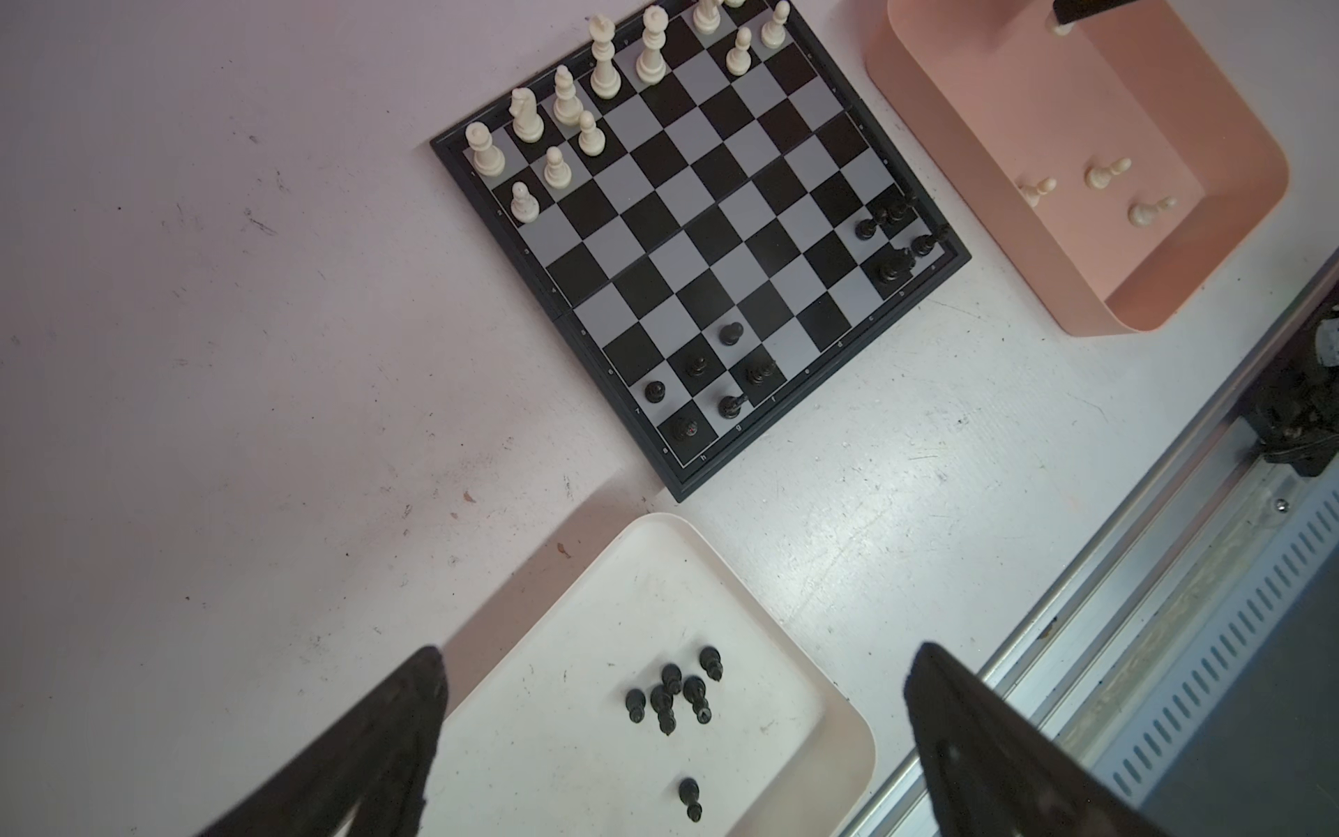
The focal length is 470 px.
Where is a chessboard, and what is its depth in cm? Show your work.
Location: (699, 231)
Opposite edges: (553, 322), (865, 106)
Span in pixels = √((865 − 553)² + (322 − 106)²) = 379 px
True span ≈ 24.6 cm
Depth = focal length × true span ÷ span in pixels = 470 × 24.6 ÷ 379 = 30.5 cm
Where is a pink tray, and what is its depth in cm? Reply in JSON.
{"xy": [1020, 102], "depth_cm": 35.1}
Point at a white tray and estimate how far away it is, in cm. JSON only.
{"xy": [546, 759], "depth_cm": 27.0}
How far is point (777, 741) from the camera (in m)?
0.287
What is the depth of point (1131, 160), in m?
0.358
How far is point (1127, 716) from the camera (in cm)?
31.5
